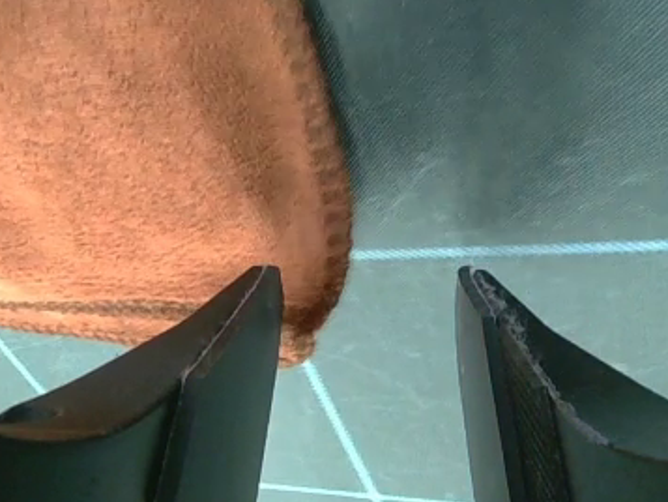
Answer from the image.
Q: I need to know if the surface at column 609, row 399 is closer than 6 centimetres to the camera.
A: No
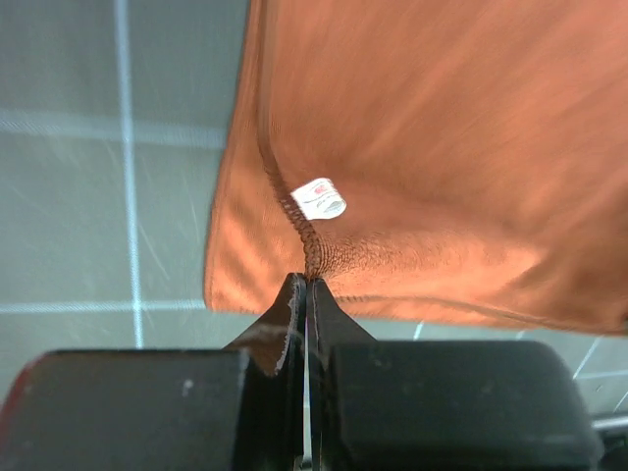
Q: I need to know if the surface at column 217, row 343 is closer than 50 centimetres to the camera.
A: Yes
